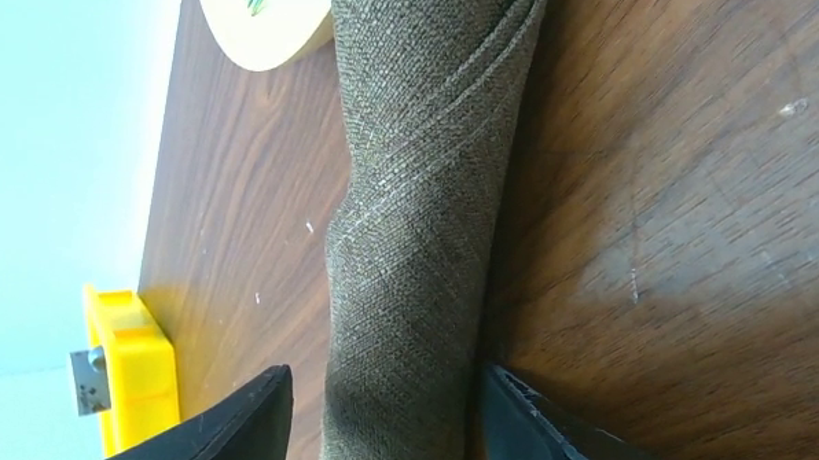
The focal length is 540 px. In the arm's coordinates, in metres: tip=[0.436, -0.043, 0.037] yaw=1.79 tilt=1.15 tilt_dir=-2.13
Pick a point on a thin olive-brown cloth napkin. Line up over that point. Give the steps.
Thin olive-brown cloth napkin: at (436, 48)
Where the gripper would land: (385, 377)
Gap right in the image ≈ 0.032 m
Gap up in the image ≈ 0.077 m
Image right, in the arm's axes = (cos(yaw), sin(yaw)) = (cos(1.79), sin(1.79)) = (-0.217, 0.976)
Image up, in the arm's axes = (-sin(yaw), cos(yaw)) = (-0.976, -0.217)
Move = gap right × image right + gap up × image up = 0.032 × (-0.217, 0.976) + 0.077 × (-0.976, -0.217) = (-0.082, 0.015) m
Goal = tip + move = (0.436, -0.043) + (-0.082, 0.015) = (0.354, -0.028) m
Length of the move = √((-0.082)² + 0.015²) = 0.083 m
Already lined up (within 0.02 m)? 0.083 ≥ 0.02, so no
